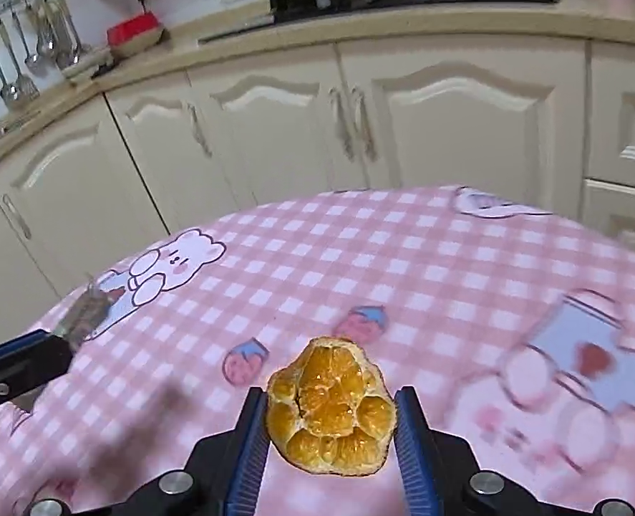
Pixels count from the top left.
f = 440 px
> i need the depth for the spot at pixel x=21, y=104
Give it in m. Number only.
1.351
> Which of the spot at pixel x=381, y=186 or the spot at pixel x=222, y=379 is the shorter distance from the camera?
spot at pixel x=222, y=379
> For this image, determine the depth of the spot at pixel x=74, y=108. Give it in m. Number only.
1.073
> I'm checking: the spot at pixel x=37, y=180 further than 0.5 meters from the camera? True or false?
True
